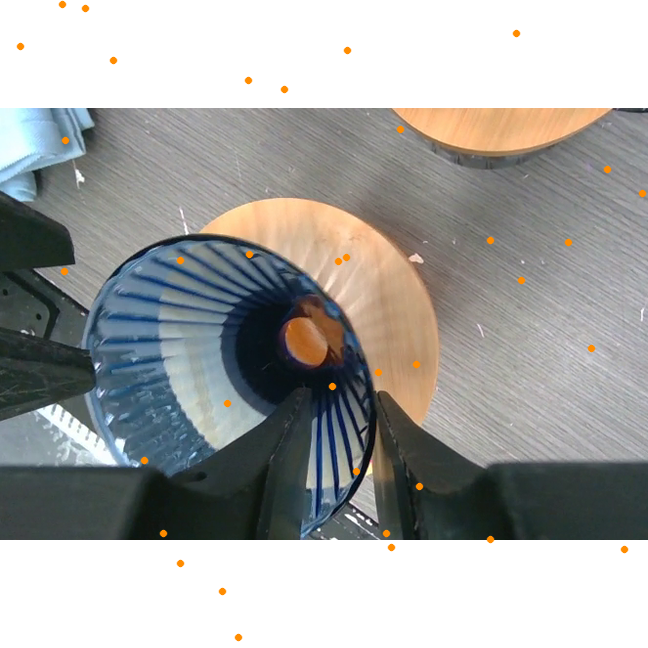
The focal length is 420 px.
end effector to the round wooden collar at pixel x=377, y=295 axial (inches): 1.3
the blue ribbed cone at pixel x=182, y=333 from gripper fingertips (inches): 2.4
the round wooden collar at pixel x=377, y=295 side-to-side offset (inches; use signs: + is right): 0.6
